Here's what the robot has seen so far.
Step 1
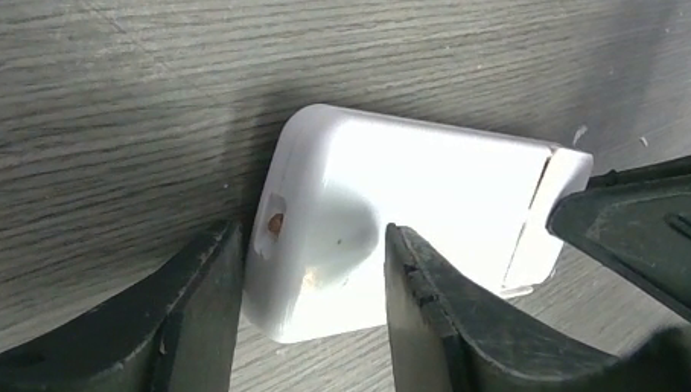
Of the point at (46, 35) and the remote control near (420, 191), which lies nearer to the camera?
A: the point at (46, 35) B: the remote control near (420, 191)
A

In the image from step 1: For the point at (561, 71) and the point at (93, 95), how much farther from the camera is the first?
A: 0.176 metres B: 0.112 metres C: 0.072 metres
B

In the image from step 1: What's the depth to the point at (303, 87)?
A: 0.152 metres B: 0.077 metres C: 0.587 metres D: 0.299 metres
A

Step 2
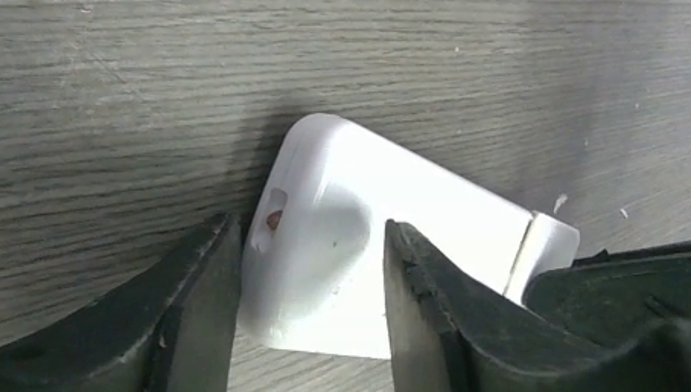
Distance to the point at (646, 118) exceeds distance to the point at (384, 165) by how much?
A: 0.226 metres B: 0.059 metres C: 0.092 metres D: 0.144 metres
D

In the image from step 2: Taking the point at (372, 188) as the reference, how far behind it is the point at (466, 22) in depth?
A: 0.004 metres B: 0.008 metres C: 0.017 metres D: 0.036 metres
D

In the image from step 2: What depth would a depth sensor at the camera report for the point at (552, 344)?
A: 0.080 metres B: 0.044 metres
A

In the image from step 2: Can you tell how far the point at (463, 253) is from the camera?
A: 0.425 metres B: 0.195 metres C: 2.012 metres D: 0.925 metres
B

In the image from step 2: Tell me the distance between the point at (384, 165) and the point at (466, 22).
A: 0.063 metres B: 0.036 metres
A

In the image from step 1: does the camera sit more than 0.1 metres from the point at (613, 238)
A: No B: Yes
B

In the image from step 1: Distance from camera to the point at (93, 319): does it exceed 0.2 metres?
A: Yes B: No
B

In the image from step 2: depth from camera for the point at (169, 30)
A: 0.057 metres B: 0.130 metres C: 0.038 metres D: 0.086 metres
B

